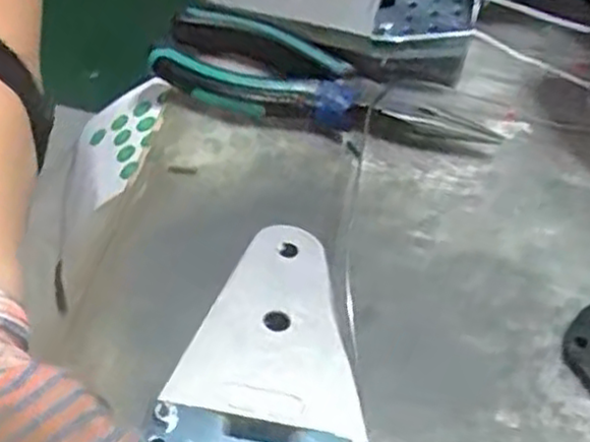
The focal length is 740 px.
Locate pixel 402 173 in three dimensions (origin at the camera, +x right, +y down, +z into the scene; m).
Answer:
(0.047, -0.021, 0.338)

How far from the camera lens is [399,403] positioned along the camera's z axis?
0.268 metres

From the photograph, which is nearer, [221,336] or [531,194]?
[221,336]

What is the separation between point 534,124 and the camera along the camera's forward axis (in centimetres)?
37.2

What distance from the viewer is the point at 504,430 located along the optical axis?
265mm

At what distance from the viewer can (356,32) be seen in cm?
36.1

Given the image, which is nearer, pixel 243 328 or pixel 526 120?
pixel 243 328

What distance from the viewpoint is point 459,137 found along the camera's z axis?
354 mm

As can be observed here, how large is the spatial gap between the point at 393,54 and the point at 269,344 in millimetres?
177

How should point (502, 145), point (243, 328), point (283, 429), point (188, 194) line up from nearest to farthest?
1. point (283, 429)
2. point (243, 328)
3. point (188, 194)
4. point (502, 145)

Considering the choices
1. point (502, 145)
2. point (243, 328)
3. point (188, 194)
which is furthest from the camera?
point (502, 145)

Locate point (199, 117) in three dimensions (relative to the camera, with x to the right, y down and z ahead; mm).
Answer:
(-44, -48, 345)

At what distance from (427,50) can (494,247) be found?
105 millimetres

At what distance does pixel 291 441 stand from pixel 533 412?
10.0cm

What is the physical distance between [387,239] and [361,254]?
0.050 ft

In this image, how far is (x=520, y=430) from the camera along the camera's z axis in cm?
26.7

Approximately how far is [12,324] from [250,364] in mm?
85

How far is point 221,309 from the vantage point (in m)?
0.258

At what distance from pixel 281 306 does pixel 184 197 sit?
76mm

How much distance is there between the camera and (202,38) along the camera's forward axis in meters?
0.372

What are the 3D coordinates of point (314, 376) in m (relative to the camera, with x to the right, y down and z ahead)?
(0.007, 0.053, 0.246)

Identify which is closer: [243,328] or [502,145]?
[243,328]

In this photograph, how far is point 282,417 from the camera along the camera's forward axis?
0.763 feet
